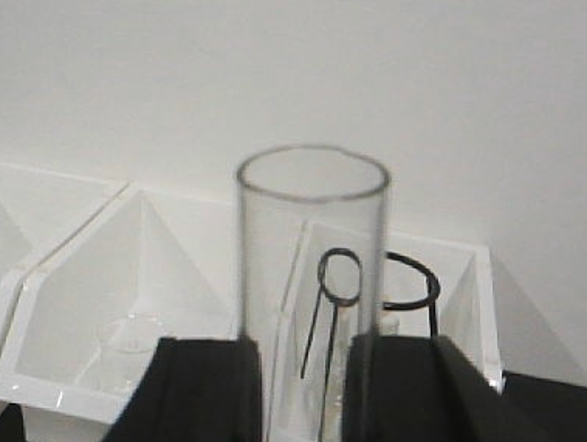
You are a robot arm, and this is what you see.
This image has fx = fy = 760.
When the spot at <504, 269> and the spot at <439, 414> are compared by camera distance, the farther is the spot at <504, 269>.
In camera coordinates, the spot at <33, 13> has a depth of 634 millimeters.
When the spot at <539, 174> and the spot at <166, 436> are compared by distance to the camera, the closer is the spot at <166, 436>.
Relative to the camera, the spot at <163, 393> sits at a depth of 100 millimeters.
